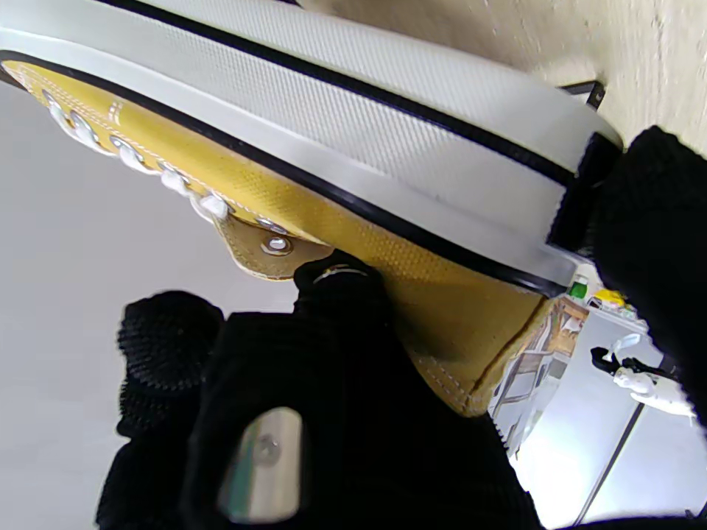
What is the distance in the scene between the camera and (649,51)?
28.6cm

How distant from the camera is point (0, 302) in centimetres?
34.2

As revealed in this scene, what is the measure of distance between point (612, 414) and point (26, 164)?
2902mm

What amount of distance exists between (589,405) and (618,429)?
18.1cm

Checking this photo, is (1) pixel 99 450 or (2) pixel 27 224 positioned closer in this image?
(2) pixel 27 224

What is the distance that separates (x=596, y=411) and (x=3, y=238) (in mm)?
2874

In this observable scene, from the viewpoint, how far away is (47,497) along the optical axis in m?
0.42

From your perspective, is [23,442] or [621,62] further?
[23,442]

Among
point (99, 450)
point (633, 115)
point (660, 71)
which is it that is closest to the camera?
point (660, 71)

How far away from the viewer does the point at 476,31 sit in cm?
33.4

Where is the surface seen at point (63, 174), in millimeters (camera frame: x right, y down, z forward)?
(-268, -84, 353)

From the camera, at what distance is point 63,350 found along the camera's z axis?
1.275 ft

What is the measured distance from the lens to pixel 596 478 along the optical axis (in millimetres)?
2437

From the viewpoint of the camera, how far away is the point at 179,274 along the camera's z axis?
448mm

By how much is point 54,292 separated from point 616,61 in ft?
1.71

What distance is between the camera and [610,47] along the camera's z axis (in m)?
0.30

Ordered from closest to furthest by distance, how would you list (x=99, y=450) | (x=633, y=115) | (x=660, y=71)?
(x=660, y=71), (x=633, y=115), (x=99, y=450)

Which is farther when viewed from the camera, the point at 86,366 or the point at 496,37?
the point at 86,366

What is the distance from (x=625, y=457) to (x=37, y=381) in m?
2.91

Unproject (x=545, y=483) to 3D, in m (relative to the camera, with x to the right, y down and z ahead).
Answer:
(1.171, 1.343, 2.551)

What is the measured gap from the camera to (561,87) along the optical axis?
1.197 ft

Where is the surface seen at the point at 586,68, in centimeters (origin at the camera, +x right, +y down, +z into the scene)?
(18.5, -15.7, 32.9)

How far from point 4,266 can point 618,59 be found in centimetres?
53.1
